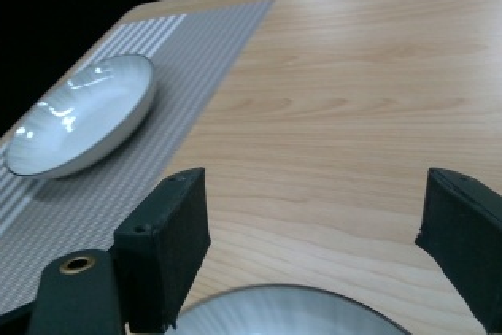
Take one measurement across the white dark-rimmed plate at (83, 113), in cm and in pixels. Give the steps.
Actual size ~ 17.2 cm
Opposite edges: (12, 173), (153, 67)
Size in pixels = sqrt((153 - 12)**2 + (173 - 67)**2) = 176 px
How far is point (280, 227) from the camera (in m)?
0.224
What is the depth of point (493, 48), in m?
0.257
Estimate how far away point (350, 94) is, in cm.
28.0
